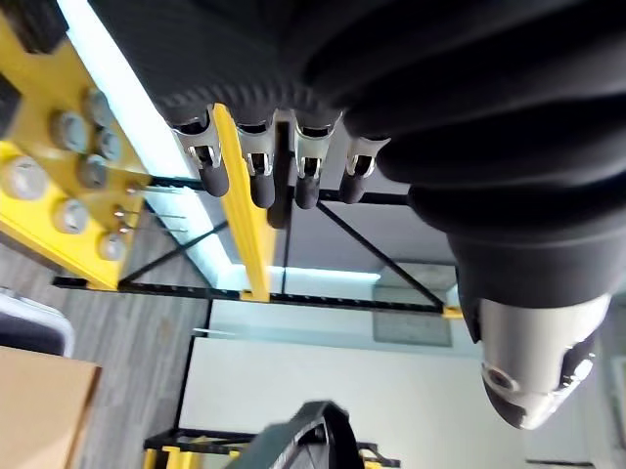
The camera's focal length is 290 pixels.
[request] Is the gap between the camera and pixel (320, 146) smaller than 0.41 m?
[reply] Yes
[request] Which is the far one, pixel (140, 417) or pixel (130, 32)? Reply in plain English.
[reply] Comparing pixel (140, 417) with pixel (130, 32), the object at greater depth is pixel (140, 417).
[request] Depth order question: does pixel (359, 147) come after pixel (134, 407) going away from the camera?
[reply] No
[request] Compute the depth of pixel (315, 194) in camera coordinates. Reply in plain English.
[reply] Looking through the camera, pixel (315, 194) is about 0.207 m away.
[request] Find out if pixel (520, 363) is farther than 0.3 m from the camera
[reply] No
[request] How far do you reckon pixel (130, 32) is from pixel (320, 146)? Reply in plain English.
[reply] The distance from pixel (130, 32) to pixel (320, 146) is 0.107 m.
